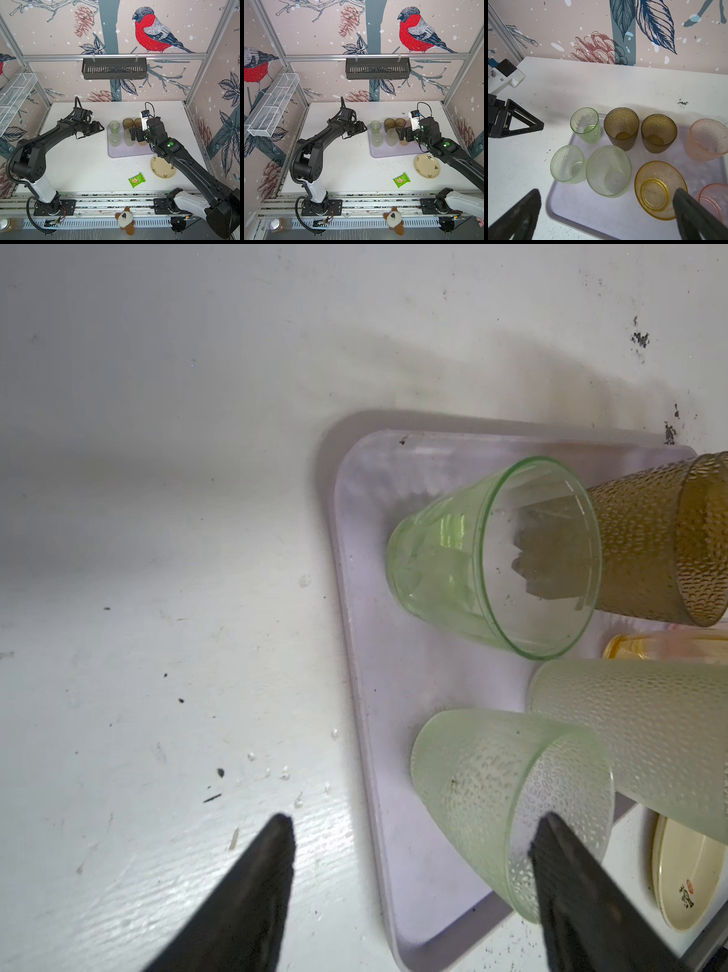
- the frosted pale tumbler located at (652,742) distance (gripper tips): 155 mm
